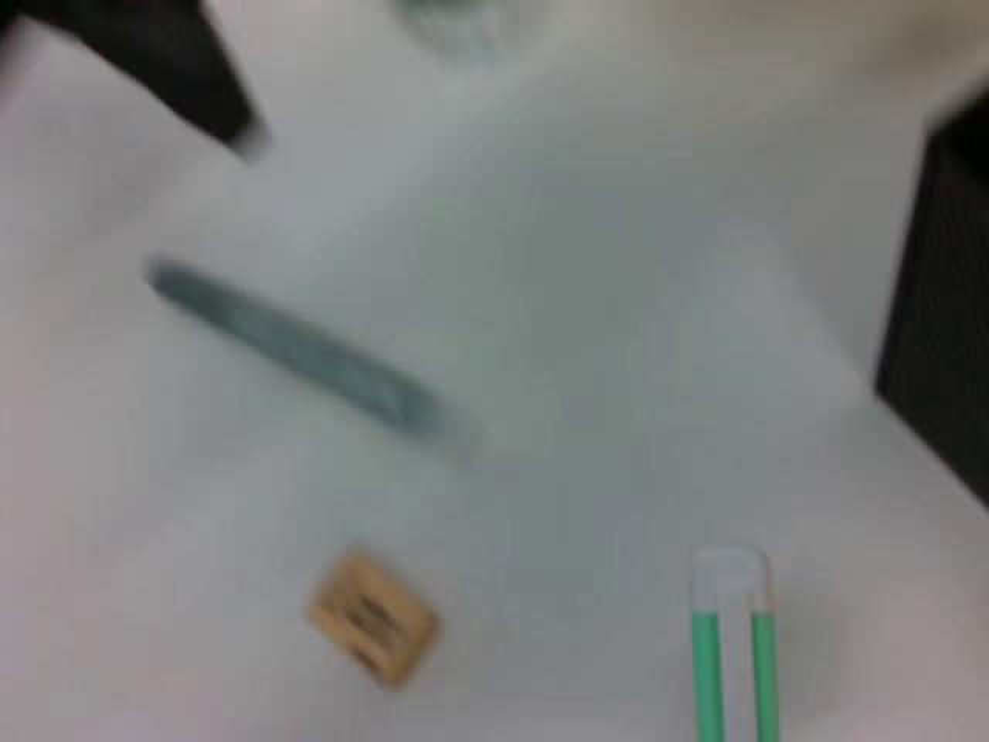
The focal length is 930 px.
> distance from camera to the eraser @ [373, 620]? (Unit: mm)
approximately 253 millimeters
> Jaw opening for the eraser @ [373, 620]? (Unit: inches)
approximately 0.9 inches
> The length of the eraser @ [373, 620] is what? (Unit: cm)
approximately 3.5 centimeters
